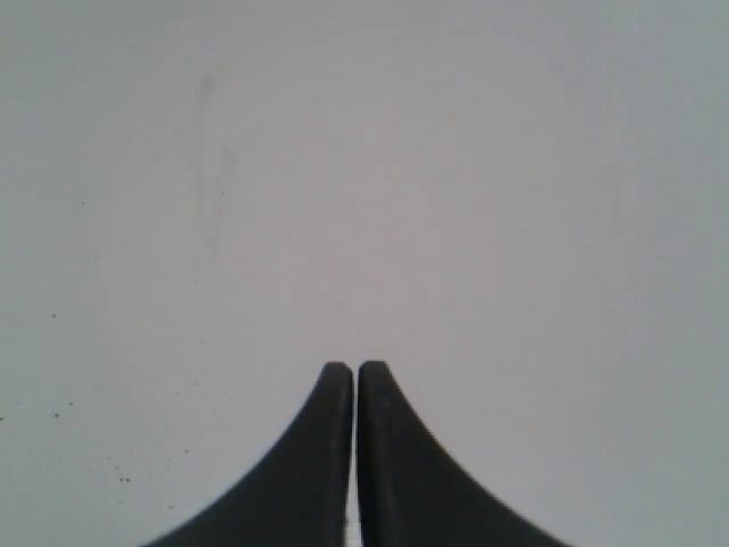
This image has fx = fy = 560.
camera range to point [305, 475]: 7.4 cm.
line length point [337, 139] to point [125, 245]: 32.2 cm.
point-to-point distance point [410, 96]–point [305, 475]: 68.1 cm.
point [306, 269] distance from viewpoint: 71.5 cm.
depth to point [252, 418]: 70.8 cm.
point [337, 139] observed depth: 72.3 cm.
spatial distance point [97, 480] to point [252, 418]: 23.0 cm.
